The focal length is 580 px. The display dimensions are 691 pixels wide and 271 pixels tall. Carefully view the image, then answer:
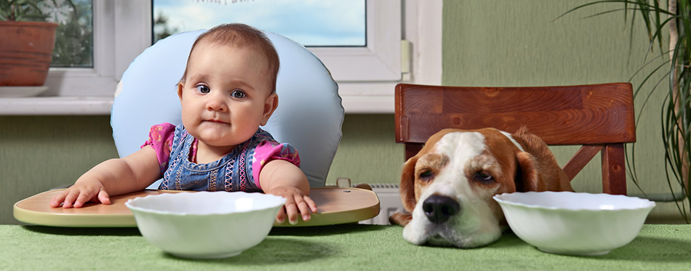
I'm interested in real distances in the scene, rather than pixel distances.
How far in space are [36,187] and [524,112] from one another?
148 cm

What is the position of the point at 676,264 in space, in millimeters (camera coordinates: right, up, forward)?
(310, -121, 545)

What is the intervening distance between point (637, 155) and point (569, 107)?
2.32ft

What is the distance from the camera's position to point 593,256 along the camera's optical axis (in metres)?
0.57

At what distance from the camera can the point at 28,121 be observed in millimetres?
1775

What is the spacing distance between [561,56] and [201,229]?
4.77 feet

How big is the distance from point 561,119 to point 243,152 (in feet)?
2.09

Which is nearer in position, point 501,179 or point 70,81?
point 501,179

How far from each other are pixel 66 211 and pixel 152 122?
0.56m

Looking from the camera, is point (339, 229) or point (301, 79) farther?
point (301, 79)

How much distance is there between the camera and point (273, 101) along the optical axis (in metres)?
1.12

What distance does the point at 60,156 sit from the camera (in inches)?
70.6

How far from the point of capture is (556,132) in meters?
1.18

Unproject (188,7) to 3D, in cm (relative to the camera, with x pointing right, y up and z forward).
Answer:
(-53, 43, 195)

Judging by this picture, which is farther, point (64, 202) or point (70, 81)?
point (70, 81)

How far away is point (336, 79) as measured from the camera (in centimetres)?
192

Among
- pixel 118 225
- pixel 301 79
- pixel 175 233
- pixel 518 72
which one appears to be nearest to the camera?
pixel 175 233

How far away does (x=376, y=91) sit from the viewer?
1907 mm

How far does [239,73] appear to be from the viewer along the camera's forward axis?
996mm

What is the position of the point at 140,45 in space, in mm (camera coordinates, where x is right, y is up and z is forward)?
(-673, 295, 1907)

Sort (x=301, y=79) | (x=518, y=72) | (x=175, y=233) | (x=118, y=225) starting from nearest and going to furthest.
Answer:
(x=175, y=233), (x=118, y=225), (x=301, y=79), (x=518, y=72)

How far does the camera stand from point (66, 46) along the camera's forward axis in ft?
6.40

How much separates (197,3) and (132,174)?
1077 millimetres
